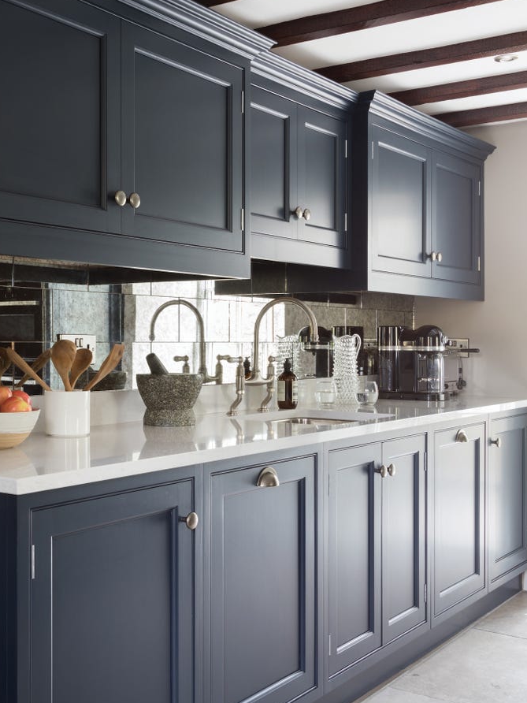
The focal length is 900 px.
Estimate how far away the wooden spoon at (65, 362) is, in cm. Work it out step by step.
Opposite edges: (69, 340), (64, 390)
Real size across the view ≈ 13.8 cm
Apparent size = √((69 − 64)² + (390 − 340)²) = 50 px
Depth = focal length × real size / apparent size = 900 × 13.8 / 50 = 248.4 cm
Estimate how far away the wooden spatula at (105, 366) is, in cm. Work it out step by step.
Opposite edges: (123, 344), (89, 391)
Real size across the view ≈ 17.0 cm
Apparent size = √((123 − 89)² + (391 − 344)²) = 58 px
Depth = focal length × real size / apparent size = 900 × 17.0 / 58 = 263.8 cm
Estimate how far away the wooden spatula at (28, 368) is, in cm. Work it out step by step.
Opposite edges: (5, 352), (50, 352)
Real size across the view ≈ 12.3 cm
Apparent size = 50 − 5 = 45 px
Depth = focal length × real size / apparent size = 900 × 12.3 / 45 = 246.0 cm
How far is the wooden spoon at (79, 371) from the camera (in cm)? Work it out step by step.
Opposite edges: (87, 347), (72, 390)
Real size across the view ≈ 12.9 cm
Apparent size = √((87 − 72)² + (390 − 347)²) = 46 px
Depth = focal length × real size / apparent size = 900 × 12.9 / 46 = 252.4 cm
